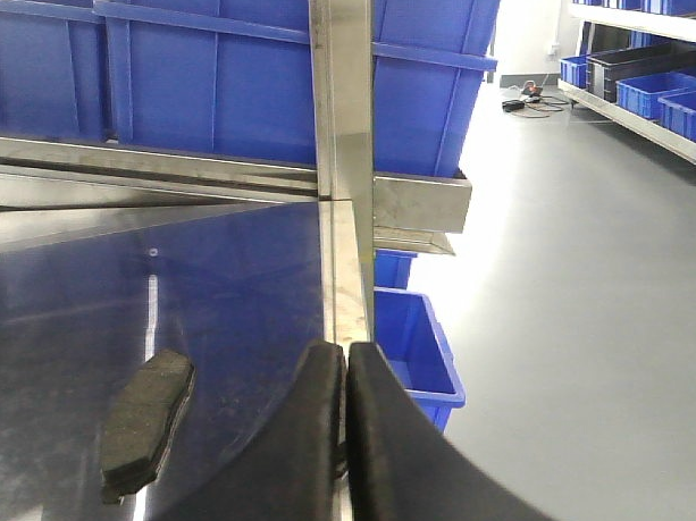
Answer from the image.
(1) For this image, determine the depth of point (x=519, y=237). (in feet)
Solution: 7.8 ft
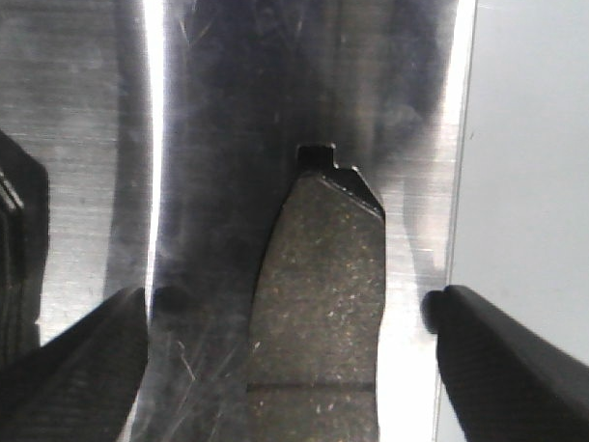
(2) For this image, determine the depth of point (x=395, y=322). (in feet)
Solution: 0.5 ft
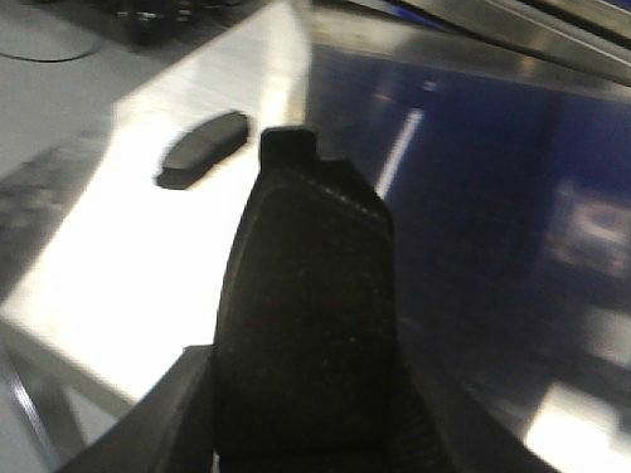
(3) For this image, determine the depth of point (x=140, y=341). (in feet)
Solution: 1.2 ft
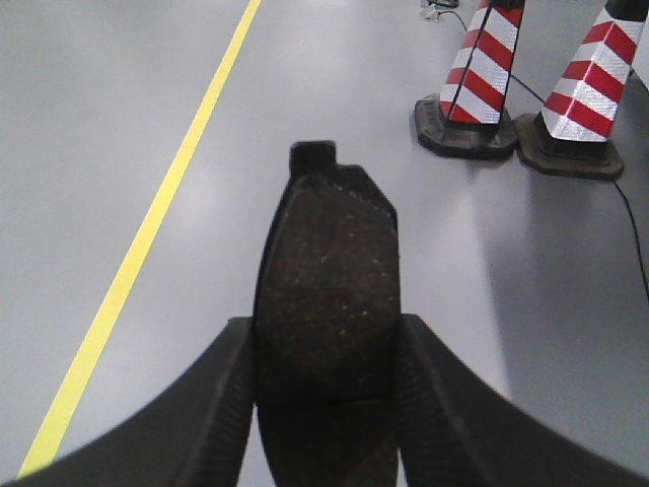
(4) For this image, determine the depth of point (x=266, y=150). (in feet)
Solution: 5.8 ft
